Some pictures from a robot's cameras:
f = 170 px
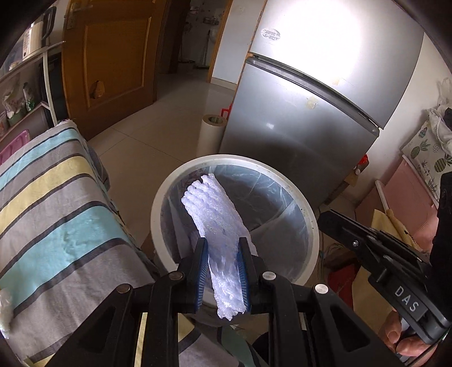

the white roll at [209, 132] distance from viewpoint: 796 millimeters
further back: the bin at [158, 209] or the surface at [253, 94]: The surface at [253, 94]
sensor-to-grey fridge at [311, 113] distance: 427 millimeters
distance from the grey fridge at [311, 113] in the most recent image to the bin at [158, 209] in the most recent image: 486 millimeters
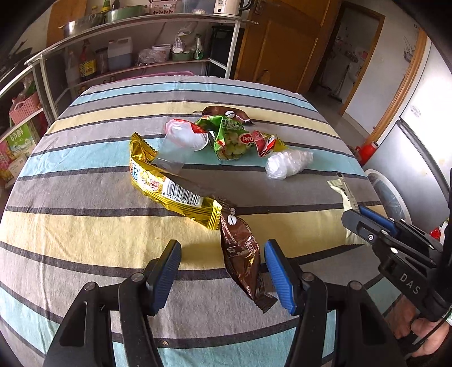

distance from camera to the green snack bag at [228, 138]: 171 millimeters
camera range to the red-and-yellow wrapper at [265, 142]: 172 millimeters
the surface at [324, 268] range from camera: 131 millimeters
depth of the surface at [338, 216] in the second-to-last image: 113 millimeters
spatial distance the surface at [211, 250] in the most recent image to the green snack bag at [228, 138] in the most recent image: 110 millimeters
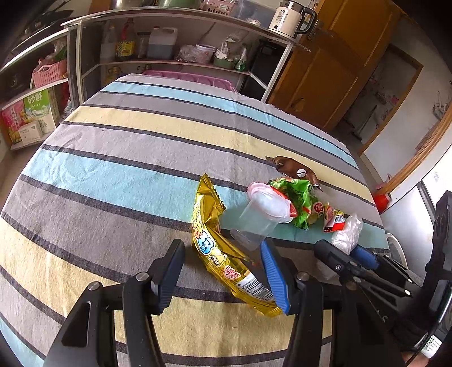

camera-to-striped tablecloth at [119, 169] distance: 143 millimeters
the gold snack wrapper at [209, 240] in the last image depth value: 109 millimeters
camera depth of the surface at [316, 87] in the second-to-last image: 2237 millimeters
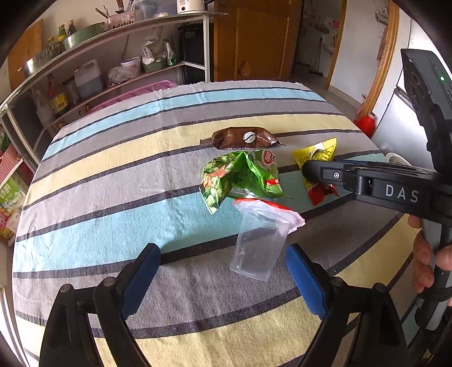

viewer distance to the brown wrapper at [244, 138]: 164 millimeters
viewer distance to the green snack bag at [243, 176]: 112 millimeters
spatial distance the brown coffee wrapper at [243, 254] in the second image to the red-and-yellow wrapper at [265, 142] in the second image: 116 millimeters
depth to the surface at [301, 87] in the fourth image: 311 millimeters
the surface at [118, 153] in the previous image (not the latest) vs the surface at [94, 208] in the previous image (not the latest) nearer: The surface at [94, 208] in the previous image (not the latest)
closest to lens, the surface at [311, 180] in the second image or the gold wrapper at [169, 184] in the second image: The gold wrapper at [169, 184] in the second image
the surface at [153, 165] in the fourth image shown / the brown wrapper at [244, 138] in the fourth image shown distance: 94 millimeters
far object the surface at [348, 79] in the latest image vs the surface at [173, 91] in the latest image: The surface at [348, 79] in the latest image
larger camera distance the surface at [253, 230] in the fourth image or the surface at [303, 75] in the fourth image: The surface at [303, 75] in the fourth image
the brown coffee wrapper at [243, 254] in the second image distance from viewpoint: 114 millimeters
